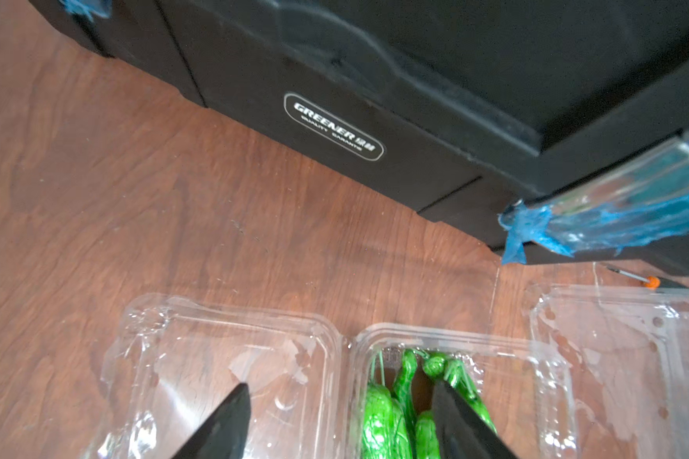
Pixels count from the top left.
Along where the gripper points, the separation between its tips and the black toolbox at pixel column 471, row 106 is 0.041 m.
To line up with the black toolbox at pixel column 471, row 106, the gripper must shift right.
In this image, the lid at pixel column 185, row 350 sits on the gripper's left.
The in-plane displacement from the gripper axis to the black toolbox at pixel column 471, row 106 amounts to 0.045 m to the right and 0.085 m up.
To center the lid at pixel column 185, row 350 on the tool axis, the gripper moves 0.100 m to the left and 0.043 m down.
